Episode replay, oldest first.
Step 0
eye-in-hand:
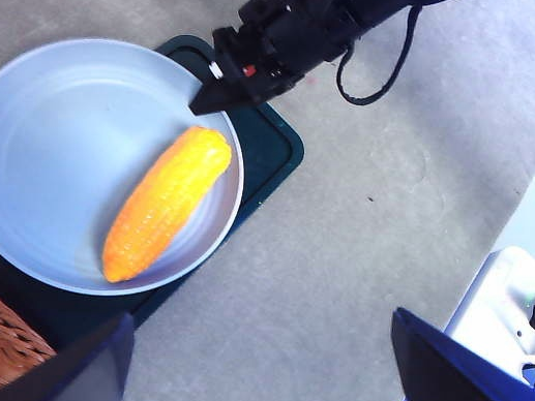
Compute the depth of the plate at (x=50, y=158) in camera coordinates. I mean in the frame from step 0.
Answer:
36.4 cm.
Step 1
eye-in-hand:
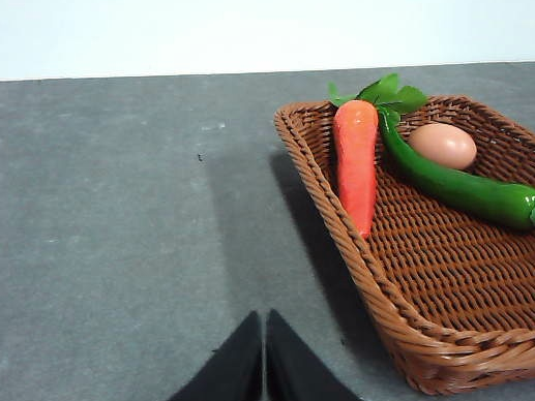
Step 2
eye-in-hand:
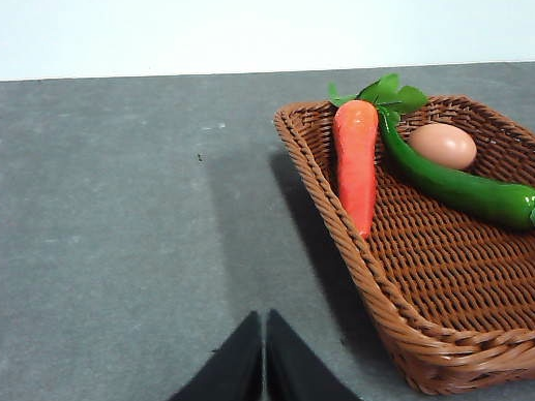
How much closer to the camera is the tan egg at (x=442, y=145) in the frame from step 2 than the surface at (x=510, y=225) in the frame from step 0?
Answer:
10.1 cm.
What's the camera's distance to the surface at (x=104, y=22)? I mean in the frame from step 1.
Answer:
65.7 cm.
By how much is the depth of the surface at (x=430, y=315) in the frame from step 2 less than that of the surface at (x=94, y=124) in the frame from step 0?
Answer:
11.0 cm.
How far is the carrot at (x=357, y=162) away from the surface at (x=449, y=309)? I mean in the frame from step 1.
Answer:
13.5 cm.
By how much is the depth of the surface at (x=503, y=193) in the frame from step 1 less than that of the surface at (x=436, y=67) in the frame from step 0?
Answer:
21.3 cm.
